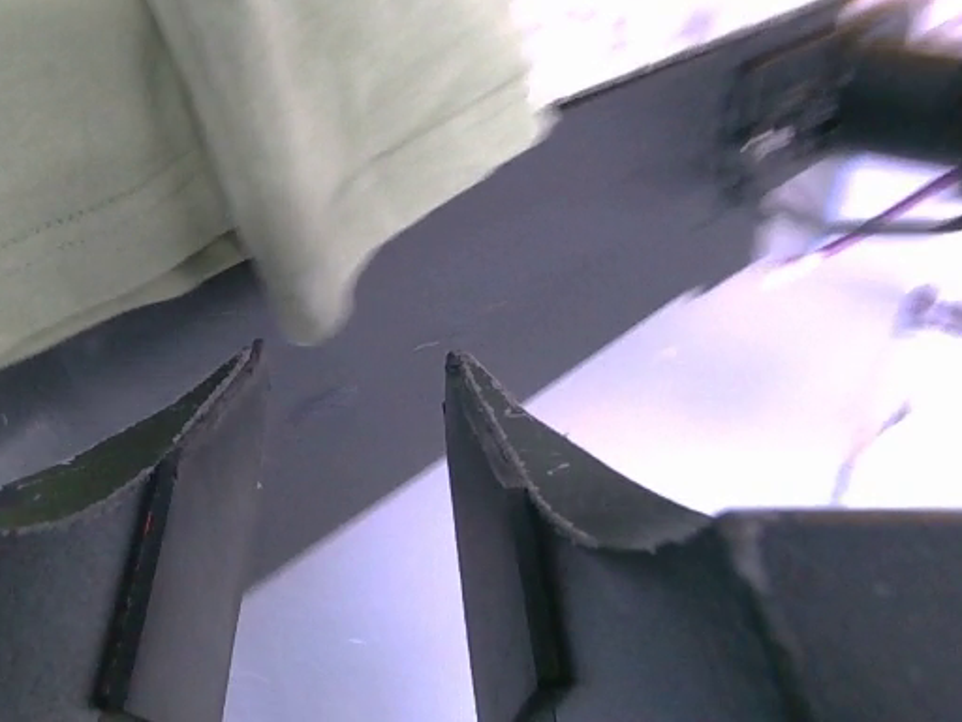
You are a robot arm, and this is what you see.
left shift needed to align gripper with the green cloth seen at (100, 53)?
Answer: Yes.
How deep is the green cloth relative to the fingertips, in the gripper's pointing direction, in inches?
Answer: 2.5
